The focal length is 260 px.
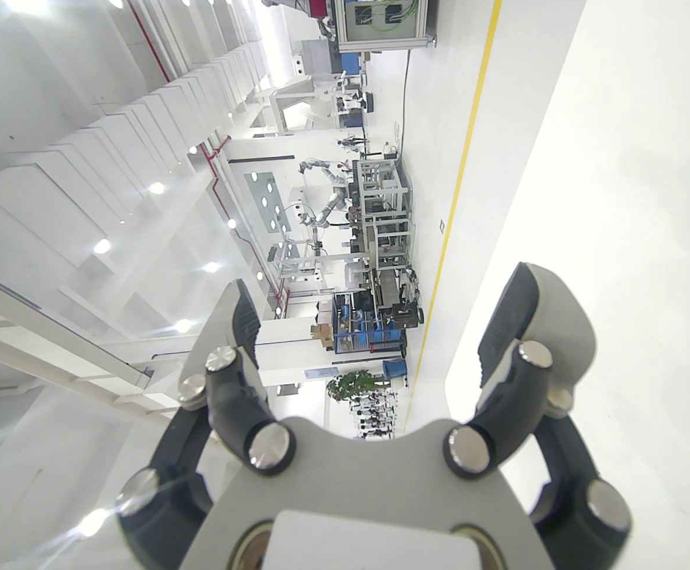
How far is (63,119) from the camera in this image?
2.82 m

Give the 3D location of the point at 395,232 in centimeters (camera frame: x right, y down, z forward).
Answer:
(83.9, -86.0, 412.9)

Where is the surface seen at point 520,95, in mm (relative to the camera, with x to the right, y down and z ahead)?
(965, -1038, 1246)

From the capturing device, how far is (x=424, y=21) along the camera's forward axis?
2119mm

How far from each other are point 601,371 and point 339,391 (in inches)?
251.54

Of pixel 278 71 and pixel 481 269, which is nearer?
pixel 481 269

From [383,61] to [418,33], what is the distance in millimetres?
2716

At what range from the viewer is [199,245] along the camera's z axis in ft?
18.64

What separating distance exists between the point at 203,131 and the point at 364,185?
252.2cm

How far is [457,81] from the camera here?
1938 millimetres

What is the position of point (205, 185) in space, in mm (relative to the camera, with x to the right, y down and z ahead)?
(-2713, -1995, 5302)

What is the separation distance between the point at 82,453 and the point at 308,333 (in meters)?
3.86

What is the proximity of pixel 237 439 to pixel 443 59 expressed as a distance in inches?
123.06

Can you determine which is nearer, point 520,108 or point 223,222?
point 520,108

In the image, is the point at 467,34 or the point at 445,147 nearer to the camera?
the point at 467,34

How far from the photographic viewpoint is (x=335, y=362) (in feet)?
20.07

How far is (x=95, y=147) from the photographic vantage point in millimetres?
2670

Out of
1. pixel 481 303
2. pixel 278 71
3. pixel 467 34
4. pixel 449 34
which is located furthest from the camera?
pixel 278 71

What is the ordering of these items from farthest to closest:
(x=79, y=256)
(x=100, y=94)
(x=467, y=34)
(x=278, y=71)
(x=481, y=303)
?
1. (x=278, y=71)
2. (x=100, y=94)
3. (x=79, y=256)
4. (x=467, y=34)
5. (x=481, y=303)

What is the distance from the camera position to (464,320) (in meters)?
2.37

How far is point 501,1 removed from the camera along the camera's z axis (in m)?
1.30

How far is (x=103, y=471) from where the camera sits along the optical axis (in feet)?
15.45

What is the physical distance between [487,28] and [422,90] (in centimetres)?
151.0
